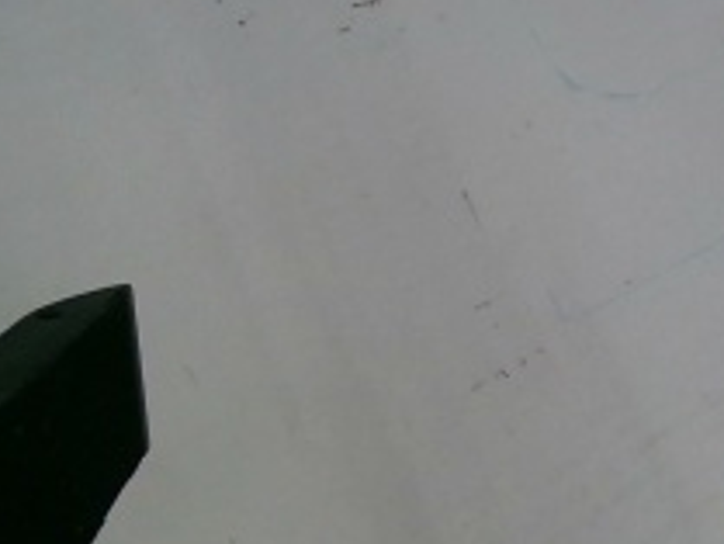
Distance from the point at (213, 57) to the point at (188, 504)? Report lengths in cm.
16.9 cm
What's the distance to the point at (154, 466) from the camera position? Report lengths in cm.
26.4 cm
Judging from the image, how far is the point at (594, 268) from the point at (670, 414)? Report lengths in cm.
6.5 cm
Camera distance of the point at (670, 479)? Report lengths in cm.
28.5 cm
how about the point at (188, 504), is it farther than 10 cm from the camera
Write 1 for yes and 0 for no.
1
What's the distance from my viewpoint to the point at (213, 57)? Report lengths in cm.
29.9 cm
What's the distance to the point at (185, 414) from the camera position? Report lengths in cm.
26.9 cm
Distance of the point at (670, 414) from the lens? Report lengths in cm.
29.1 cm
